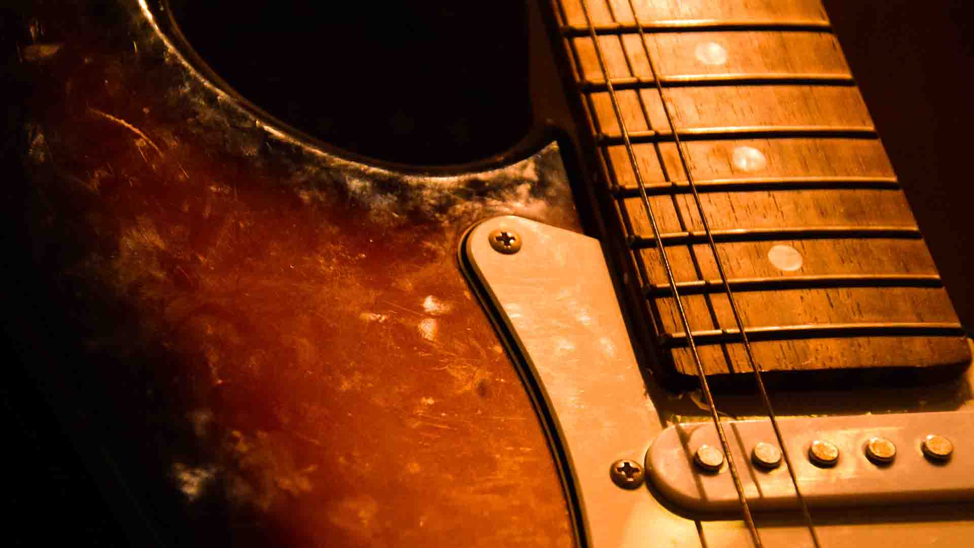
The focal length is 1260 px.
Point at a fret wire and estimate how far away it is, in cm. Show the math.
Location: (813, 331)
Edge pixels: (661, 336), (962, 328)
Span in pixels = sqrt((962 - 661)^2 + (336 - 328)^2) = 301 px
Physical span ≈ 5.6 cm
Distance = focal length * physical span / span in pixels = 1260 * 5.6 / 301 = 23.4 cm
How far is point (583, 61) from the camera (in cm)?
26.9
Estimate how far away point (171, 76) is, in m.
0.255
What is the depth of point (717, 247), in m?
0.243
